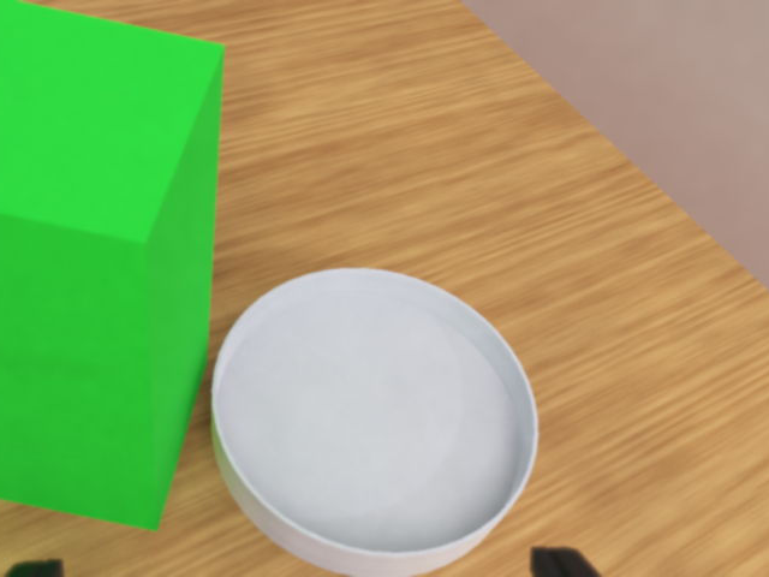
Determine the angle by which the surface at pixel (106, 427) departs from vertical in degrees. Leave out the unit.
0
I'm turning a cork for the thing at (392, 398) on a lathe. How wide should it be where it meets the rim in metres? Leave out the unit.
0.108
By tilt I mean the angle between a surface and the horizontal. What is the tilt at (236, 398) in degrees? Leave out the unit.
0
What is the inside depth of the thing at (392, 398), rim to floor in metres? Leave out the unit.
0.015
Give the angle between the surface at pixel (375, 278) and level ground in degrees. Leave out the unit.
88
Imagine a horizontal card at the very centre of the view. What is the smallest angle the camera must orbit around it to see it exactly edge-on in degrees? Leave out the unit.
49
